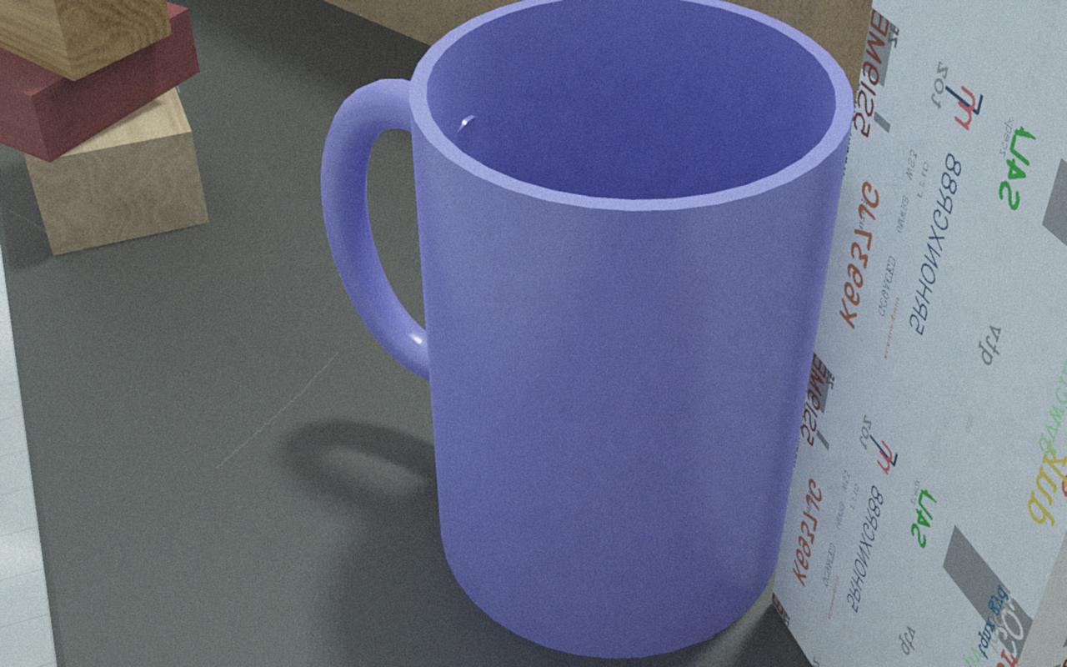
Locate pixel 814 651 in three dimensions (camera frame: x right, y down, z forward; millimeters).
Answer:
(58, 65, 273)

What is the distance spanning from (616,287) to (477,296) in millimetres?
27

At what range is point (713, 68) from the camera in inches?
10.57

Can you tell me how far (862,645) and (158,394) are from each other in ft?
0.616

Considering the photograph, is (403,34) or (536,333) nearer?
(536,333)

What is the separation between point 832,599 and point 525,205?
10.5cm

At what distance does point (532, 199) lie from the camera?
0.210 metres

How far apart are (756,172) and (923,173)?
0.257 ft

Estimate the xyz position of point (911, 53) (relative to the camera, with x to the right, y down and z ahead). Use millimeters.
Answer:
(55, -41, 193)

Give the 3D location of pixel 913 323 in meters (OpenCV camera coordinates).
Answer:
(0.060, -0.002, 0.209)

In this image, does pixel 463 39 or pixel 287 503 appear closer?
pixel 463 39

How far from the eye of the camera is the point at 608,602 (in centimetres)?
26.7

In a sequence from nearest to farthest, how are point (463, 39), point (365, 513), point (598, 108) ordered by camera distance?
point (463, 39) → point (598, 108) → point (365, 513)

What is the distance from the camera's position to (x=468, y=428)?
0.255 m

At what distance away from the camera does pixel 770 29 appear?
25.4cm

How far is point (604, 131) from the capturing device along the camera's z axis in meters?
0.284

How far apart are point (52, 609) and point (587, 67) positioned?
164mm

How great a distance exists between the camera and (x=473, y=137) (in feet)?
0.877

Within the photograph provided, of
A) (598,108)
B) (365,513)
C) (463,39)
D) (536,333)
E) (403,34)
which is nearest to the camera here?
(536,333)

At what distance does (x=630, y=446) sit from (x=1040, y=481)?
0.075 metres

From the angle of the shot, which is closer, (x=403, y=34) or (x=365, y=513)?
(x=365, y=513)

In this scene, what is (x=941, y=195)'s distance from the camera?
194mm

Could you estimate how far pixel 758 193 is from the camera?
210 mm
